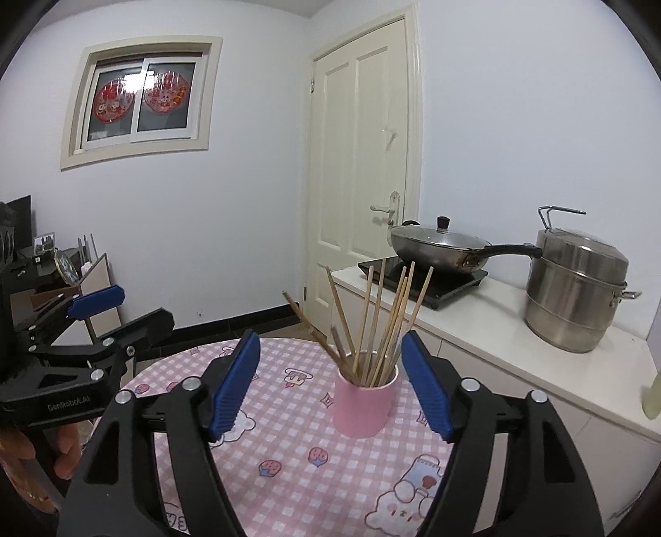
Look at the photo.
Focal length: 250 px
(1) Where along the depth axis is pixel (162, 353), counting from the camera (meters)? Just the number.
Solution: 1.41
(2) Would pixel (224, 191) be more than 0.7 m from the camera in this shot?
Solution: yes
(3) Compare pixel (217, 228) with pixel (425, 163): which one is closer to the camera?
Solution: pixel (425, 163)
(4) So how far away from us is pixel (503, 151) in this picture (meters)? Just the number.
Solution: 0.67
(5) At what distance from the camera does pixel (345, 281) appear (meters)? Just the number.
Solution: 0.72
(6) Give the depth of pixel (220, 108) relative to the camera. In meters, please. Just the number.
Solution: 1.30
